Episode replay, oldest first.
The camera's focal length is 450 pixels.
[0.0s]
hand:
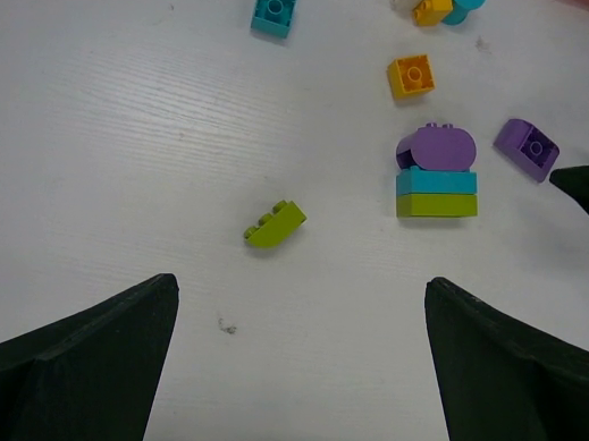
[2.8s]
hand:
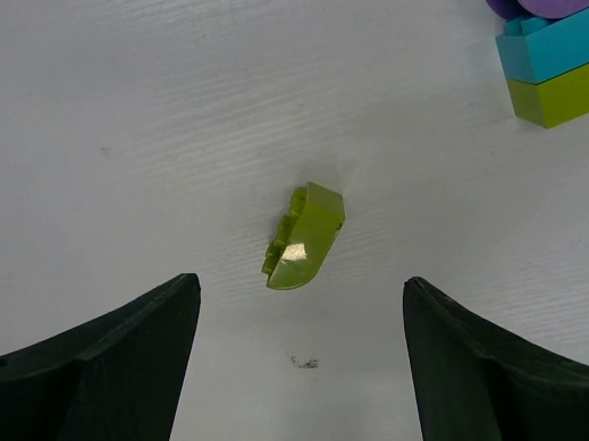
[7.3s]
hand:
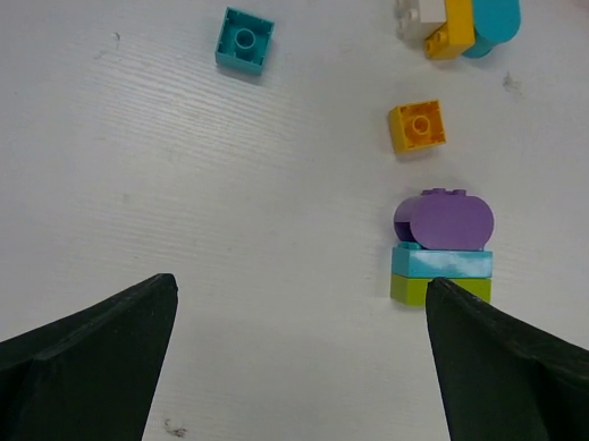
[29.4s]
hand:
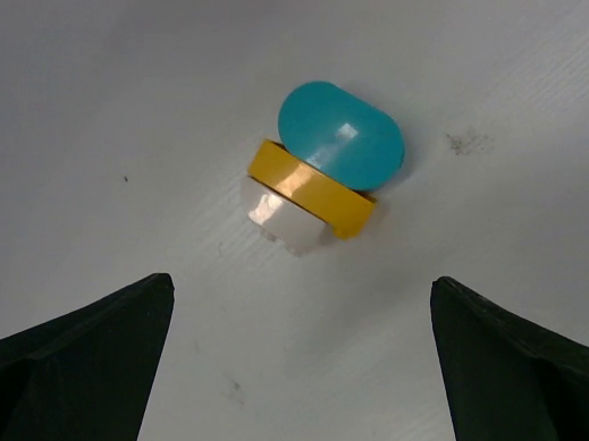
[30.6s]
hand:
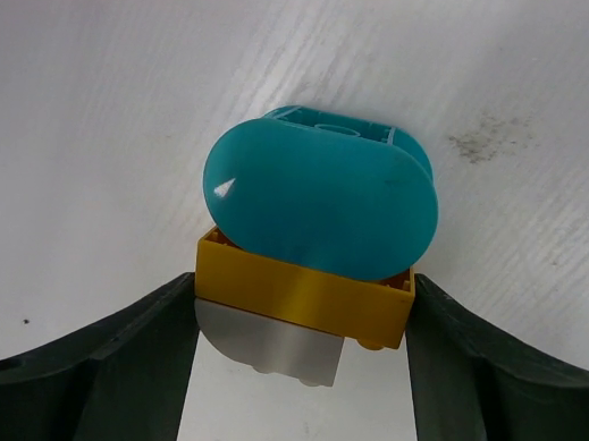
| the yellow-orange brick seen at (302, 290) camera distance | 12.3 centimetres |
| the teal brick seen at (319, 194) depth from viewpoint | 11.0 centimetres |
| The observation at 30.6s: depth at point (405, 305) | 11.9 centimetres |
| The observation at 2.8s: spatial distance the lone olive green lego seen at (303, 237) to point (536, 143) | 12.1 centimetres |
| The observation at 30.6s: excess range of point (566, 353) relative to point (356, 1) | 2.0 centimetres |
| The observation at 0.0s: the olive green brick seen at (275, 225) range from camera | 34.3 centimetres |
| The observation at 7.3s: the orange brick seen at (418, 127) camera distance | 31.9 centimetres |
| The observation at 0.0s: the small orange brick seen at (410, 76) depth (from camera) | 39.8 centimetres |
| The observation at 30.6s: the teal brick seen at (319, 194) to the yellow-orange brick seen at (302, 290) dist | 2.9 centimetres |
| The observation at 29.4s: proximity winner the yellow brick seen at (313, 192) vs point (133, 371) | point (133, 371) |
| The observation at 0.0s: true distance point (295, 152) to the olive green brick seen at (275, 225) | 7.6 centimetres |
